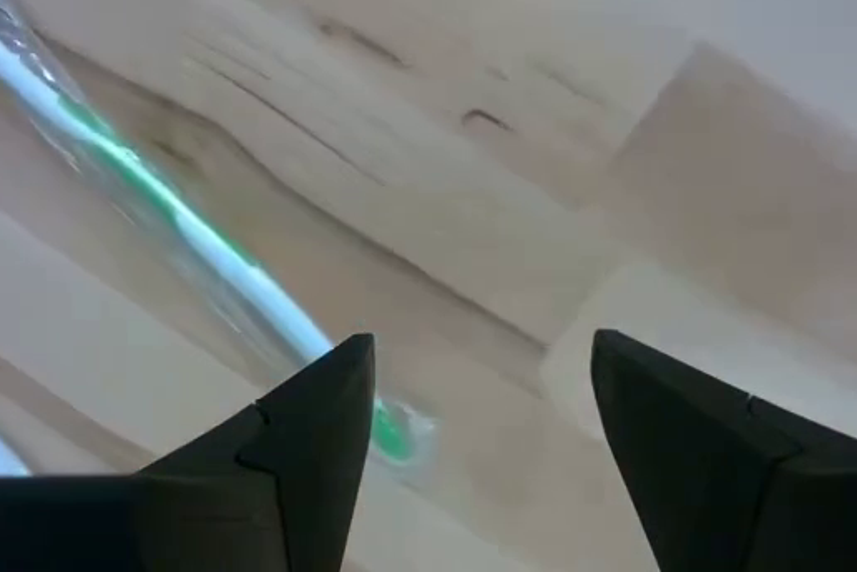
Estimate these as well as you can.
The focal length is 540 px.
Query: you're the gripper. is the toothbrush at [70, 123] less than 6.9 centimetres from your fingertips? True or false?
Result: false
